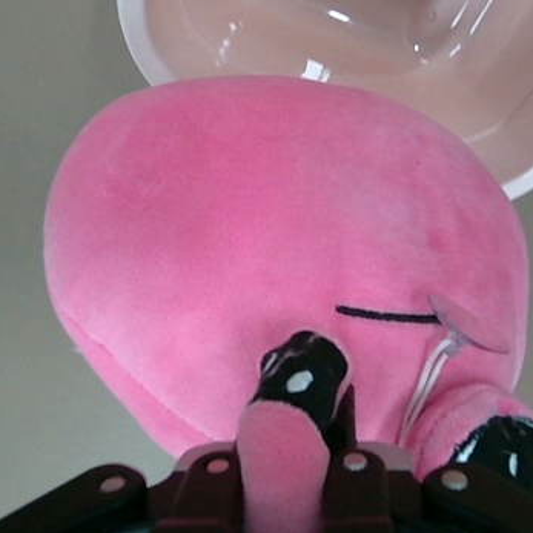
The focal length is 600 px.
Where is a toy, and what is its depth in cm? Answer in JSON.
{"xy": [289, 238], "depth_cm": 19.0}
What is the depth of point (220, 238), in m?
0.193
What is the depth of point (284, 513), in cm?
10.0
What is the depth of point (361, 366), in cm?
16.8
